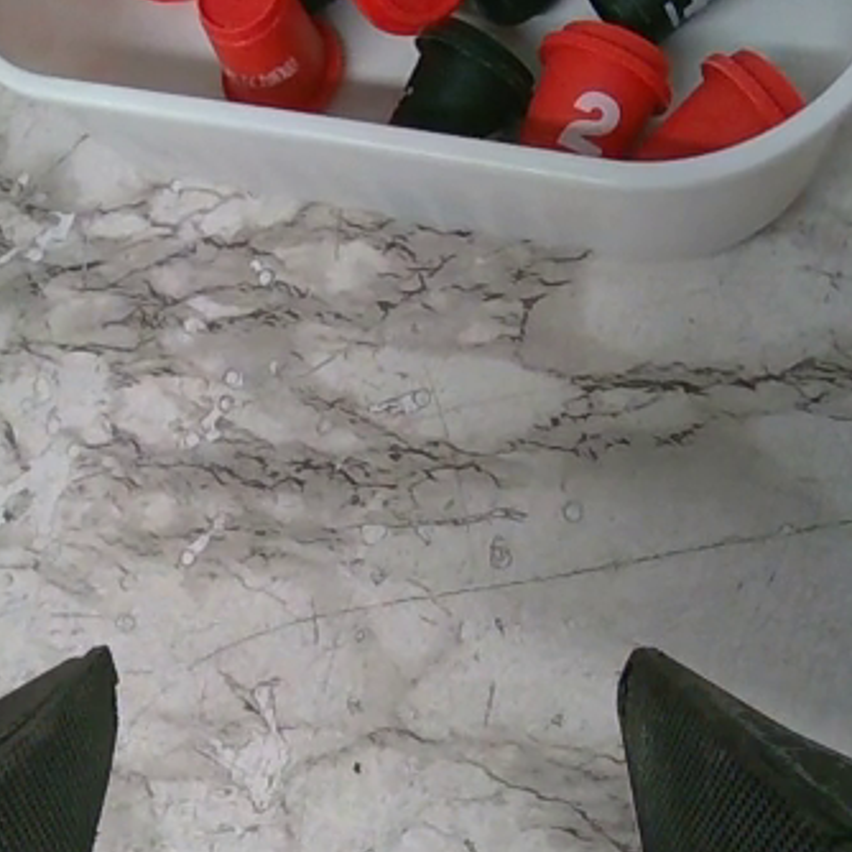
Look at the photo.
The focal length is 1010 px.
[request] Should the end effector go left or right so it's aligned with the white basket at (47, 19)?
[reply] left
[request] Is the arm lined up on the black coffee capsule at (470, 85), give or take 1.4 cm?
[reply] nope
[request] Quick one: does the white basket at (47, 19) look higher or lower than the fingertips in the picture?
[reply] higher
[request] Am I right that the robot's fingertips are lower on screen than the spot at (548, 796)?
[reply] nope
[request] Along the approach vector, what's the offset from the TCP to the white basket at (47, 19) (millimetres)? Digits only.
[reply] 234
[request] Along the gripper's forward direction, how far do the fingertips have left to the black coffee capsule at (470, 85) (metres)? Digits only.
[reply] 0.176
